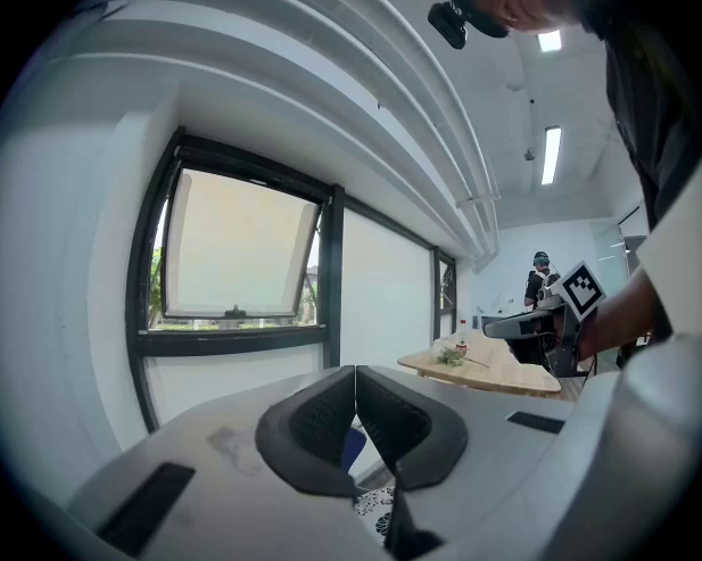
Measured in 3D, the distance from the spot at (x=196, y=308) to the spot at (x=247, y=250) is 36 centimeters.
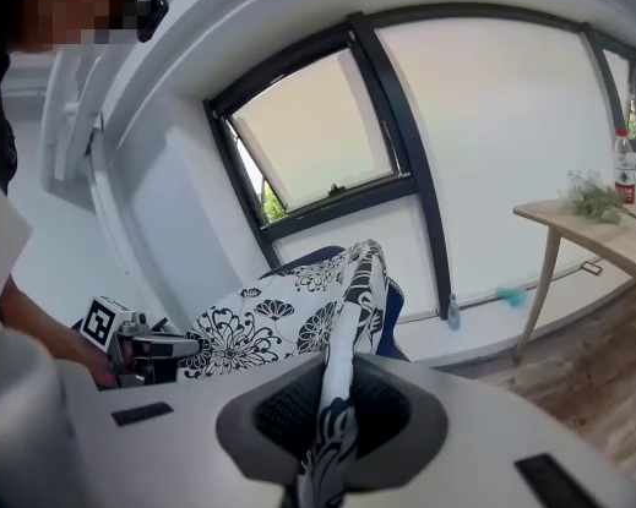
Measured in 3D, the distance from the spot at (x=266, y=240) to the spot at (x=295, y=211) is 24 centimeters.
